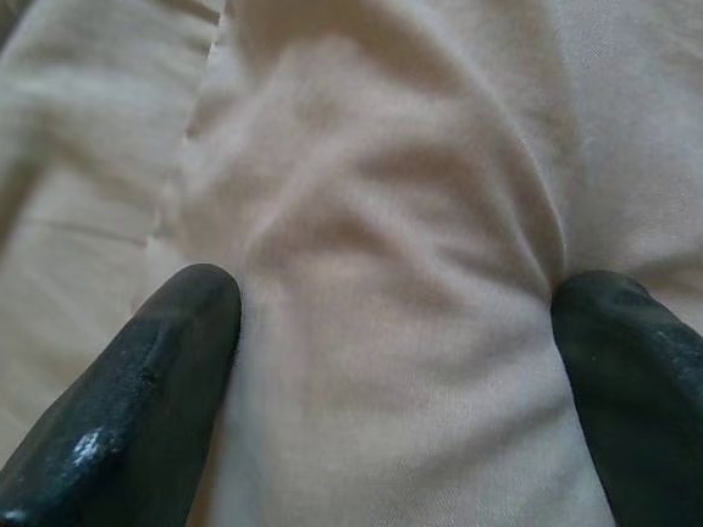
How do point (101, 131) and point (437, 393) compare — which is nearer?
point (437, 393)

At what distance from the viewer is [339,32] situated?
9.5cm

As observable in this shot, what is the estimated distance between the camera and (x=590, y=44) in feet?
0.297

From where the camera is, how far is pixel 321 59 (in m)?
0.097

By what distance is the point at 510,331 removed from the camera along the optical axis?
0.083 metres

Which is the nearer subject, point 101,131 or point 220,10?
point 101,131

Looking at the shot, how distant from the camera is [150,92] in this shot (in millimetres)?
145

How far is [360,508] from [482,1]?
8.6 cm

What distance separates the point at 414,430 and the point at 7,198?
0.397 ft

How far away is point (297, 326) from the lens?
0.087m

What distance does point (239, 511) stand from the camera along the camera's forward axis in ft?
0.262

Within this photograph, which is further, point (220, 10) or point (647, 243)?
point (220, 10)

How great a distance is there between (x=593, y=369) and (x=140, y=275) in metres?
0.110

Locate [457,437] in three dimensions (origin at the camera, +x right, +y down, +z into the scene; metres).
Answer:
(0.016, 0.026, 0.072)

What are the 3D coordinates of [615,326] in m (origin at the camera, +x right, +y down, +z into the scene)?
(0.041, 0.010, 0.075)

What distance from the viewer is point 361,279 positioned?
0.275 ft

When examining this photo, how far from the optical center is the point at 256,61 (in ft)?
0.378

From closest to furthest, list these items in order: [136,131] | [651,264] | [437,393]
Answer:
[437,393] → [651,264] → [136,131]

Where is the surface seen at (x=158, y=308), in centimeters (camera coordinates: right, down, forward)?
(-3.1, 0.7, 8.0)

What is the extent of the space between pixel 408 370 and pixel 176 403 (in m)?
0.034

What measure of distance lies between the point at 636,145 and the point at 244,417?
3.55 inches

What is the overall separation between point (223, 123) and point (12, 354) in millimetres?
77

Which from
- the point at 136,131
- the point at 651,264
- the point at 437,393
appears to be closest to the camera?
the point at 437,393
